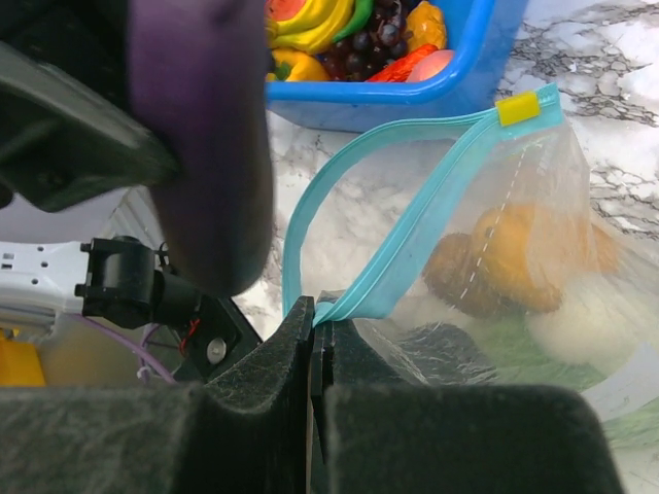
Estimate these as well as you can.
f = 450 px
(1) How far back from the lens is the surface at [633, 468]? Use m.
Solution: 0.29m.
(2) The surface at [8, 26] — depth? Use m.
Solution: 0.15m.
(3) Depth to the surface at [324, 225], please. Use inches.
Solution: 20in.
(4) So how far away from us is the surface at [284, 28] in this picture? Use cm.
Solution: 46cm.
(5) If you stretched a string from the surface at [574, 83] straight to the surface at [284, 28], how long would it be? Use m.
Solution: 0.28m.
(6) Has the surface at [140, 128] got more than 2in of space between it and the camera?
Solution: Yes.
